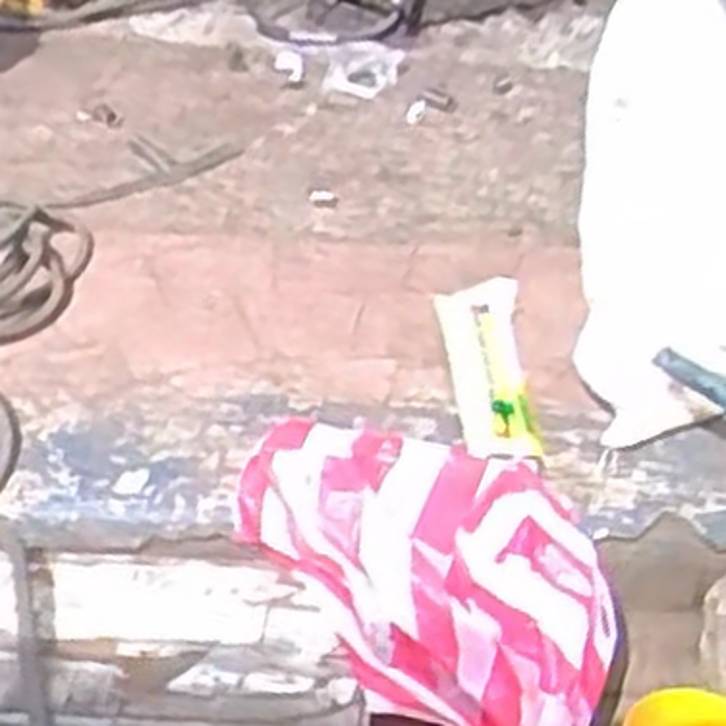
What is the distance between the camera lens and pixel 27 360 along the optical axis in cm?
151.7

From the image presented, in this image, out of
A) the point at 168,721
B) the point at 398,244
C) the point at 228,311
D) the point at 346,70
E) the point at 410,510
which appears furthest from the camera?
the point at 346,70

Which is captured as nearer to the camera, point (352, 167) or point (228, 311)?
point (228, 311)

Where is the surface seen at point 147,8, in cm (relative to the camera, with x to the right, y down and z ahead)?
(-34.8, -56.9, 233.9)

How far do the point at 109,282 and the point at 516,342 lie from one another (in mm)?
471

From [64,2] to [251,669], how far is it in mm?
1421

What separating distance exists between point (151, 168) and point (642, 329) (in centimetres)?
76.9

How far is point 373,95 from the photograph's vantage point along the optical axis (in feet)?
7.030

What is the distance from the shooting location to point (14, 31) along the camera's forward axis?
2.256m

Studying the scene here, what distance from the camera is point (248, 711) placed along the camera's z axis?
43.71 inches

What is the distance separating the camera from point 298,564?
1228 mm

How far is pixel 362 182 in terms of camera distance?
1.905m

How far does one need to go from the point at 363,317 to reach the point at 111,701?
60.3 centimetres

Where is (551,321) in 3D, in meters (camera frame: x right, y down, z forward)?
(0.202, -0.044, 1.534)

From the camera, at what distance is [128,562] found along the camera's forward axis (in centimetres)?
128.2

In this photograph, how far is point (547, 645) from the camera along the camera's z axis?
1128 millimetres

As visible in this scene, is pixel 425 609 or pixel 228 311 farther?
pixel 228 311

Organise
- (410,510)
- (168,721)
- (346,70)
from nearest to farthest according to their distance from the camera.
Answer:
(168,721)
(410,510)
(346,70)

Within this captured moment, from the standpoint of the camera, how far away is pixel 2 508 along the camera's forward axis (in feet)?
4.433

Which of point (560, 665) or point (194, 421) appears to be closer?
point (560, 665)

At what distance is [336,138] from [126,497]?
81.5 centimetres

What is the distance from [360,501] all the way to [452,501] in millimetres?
103

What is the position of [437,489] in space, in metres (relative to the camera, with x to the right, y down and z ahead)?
(0.067, 0.114, 1.270)
